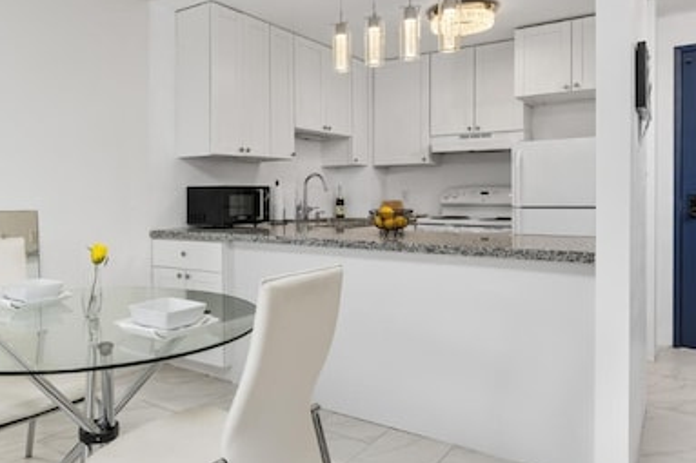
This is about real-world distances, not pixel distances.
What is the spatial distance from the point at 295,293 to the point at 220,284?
2249 millimetres

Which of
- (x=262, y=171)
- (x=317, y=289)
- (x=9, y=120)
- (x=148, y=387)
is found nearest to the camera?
(x=317, y=289)

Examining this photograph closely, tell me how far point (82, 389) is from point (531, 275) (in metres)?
1.86

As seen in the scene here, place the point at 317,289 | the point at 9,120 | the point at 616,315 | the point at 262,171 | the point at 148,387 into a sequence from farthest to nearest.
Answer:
the point at 262,171
the point at 148,387
the point at 9,120
the point at 616,315
the point at 317,289

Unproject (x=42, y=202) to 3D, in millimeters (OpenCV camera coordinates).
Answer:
(-1707, -164, 2937)

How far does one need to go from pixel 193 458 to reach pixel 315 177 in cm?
410

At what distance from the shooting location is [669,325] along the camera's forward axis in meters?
4.62

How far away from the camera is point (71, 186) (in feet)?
10.2

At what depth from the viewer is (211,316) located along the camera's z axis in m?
1.86

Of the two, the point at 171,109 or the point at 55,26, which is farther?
the point at 171,109

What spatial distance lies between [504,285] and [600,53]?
3.20 ft

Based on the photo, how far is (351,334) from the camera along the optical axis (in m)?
2.97

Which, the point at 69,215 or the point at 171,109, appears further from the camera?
the point at 171,109

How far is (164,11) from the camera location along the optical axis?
367 centimetres

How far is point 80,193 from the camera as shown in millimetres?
3149

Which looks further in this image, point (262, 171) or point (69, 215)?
point (262, 171)

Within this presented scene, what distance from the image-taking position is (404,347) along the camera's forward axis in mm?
2823

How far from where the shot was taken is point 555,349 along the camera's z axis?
2.48m

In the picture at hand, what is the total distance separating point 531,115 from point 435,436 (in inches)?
123

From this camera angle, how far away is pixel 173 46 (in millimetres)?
3746

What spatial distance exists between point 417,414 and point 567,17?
3.05 metres

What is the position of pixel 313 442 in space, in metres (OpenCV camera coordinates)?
(-0.09, 0.53, 1.41)

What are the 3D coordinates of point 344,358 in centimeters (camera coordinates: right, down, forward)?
(-3, 67, 300)
